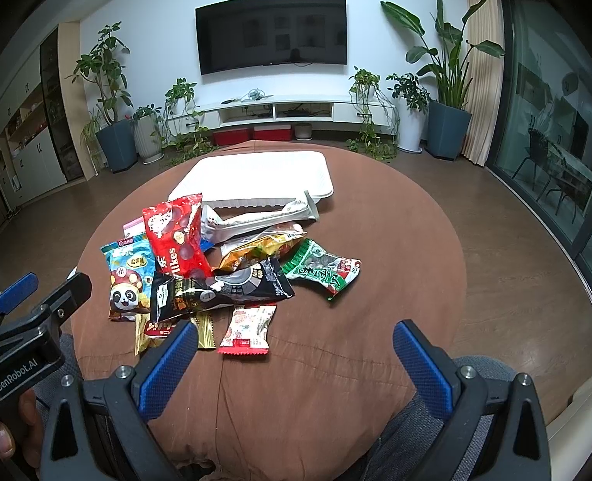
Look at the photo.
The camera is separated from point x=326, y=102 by 74.7 in.
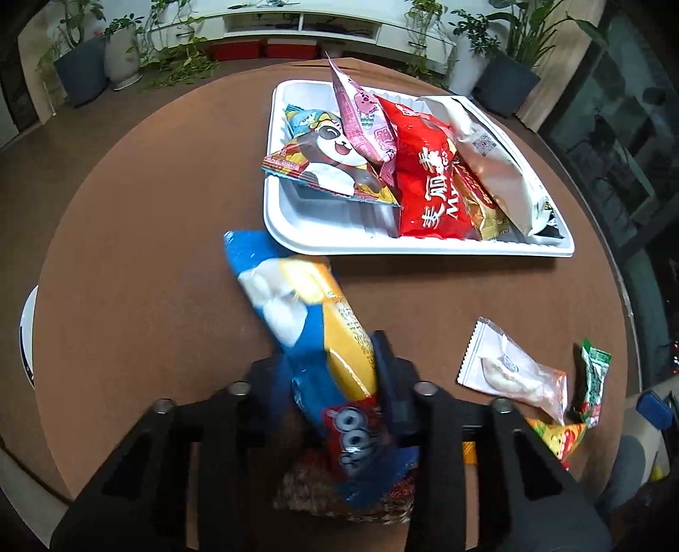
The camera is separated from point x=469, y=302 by 8.1 in.
